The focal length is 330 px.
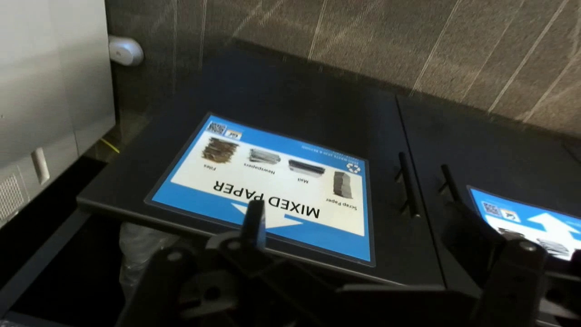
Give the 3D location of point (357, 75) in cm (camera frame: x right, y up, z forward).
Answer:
(18.6, 25.5, 94.6)

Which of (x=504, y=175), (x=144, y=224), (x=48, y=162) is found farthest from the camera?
(x=48, y=162)

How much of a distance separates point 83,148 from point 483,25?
3.830 feet

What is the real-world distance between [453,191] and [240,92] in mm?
443

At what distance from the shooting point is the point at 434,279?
1.396ft

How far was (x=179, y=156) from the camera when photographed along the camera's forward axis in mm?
480

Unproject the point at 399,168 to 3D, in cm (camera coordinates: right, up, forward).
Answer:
(19.7, -0.6, 60.8)

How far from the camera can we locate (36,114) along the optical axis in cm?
78.4

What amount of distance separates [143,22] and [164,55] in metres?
0.100

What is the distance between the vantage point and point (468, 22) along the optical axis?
828 mm

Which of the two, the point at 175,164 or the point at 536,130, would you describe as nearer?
the point at 175,164

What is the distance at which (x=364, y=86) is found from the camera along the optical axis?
0.890m

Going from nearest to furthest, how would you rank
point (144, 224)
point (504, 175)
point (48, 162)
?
point (144, 224)
point (504, 175)
point (48, 162)

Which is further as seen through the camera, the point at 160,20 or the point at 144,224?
the point at 160,20

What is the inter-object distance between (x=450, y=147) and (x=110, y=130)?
110.9cm

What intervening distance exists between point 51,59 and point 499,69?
112.3cm

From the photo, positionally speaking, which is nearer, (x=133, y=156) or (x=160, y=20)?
(x=133, y=156)

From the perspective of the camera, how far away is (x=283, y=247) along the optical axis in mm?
403

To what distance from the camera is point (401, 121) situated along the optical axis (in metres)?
0.779

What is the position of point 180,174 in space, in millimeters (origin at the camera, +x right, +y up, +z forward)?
(-151, -12, 451)

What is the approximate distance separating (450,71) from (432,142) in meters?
0.291

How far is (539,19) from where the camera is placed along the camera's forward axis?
804mm

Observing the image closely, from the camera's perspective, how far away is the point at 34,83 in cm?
75.5
